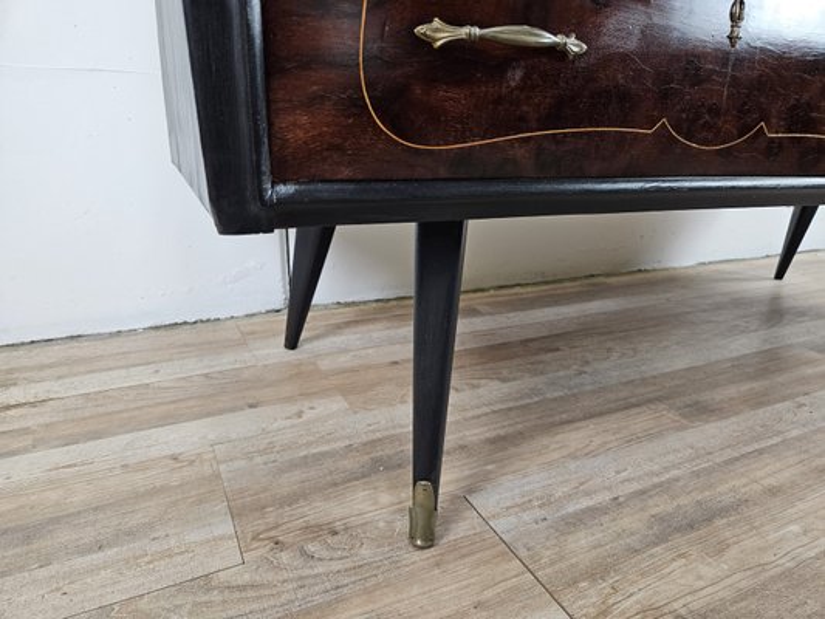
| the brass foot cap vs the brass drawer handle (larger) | the brass drawer handle |
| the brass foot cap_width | 0.019 m |
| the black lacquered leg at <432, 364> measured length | 0.240 m |
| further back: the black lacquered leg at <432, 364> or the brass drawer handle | the black lacquered leg |
